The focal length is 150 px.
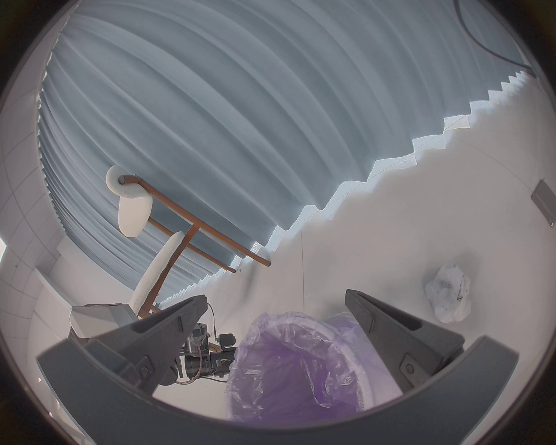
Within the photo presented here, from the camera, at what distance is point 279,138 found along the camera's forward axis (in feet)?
1.563

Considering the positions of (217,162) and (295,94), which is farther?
(217,162)

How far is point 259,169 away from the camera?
0.608m

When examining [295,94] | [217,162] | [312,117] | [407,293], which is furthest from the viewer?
[217,162]

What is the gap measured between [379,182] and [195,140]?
2.407ft

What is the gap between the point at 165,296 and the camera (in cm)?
185.5

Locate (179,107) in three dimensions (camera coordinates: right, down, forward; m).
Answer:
(-0.374, -0.439, 0.414)

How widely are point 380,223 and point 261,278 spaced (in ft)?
1.865

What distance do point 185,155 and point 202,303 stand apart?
0.713 m

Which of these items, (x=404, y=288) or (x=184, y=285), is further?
(x=184, y=285)

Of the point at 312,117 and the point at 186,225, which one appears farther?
the point at 186,225

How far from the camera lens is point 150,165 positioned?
1.922 feet

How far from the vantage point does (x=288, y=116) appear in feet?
1.542

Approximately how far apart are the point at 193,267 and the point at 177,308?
1253 millimetres

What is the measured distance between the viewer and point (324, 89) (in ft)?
1.211

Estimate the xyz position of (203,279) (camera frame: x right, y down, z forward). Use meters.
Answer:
(-0.703, 0.534, 1.289)

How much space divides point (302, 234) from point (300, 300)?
305 mm

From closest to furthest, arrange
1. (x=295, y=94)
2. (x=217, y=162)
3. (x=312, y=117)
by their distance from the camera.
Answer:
(x=295, y=94) < (x=312, y=117) < (x=217, y=162)

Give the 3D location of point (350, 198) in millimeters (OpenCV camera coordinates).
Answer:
(312, -105, 591)

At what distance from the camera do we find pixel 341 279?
41.9 cm

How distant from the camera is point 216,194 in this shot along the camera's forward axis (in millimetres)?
662

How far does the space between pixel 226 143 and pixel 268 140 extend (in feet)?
0.624

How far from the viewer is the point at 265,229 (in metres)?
0.802
